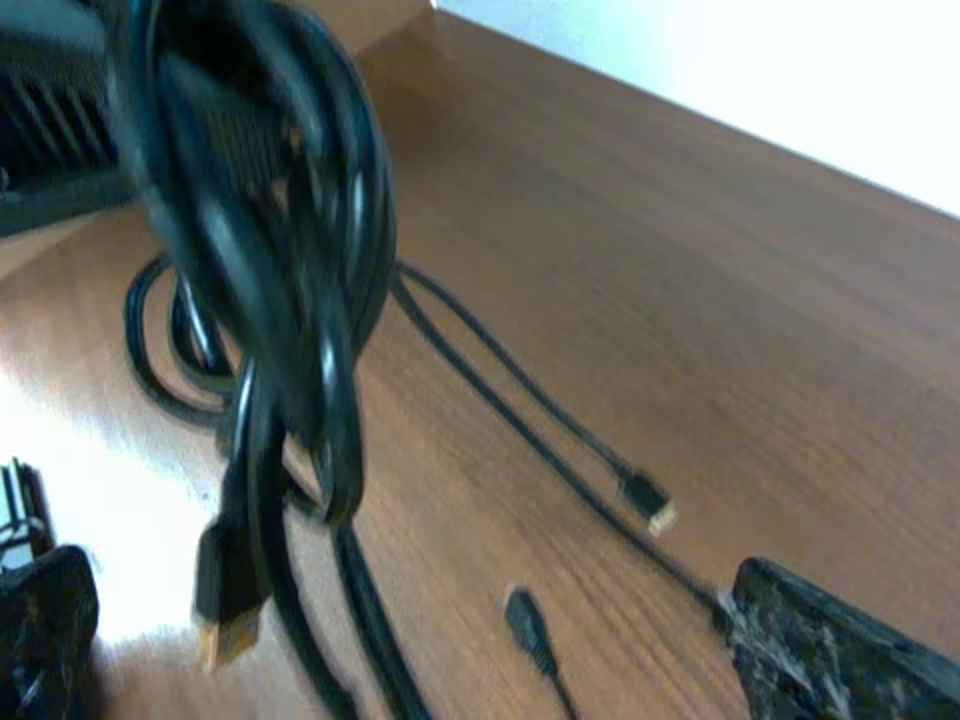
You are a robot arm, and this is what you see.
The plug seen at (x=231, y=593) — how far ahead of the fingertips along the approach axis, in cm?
approx. 1.7 cm
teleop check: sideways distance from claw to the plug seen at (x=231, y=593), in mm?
left by 34 mm
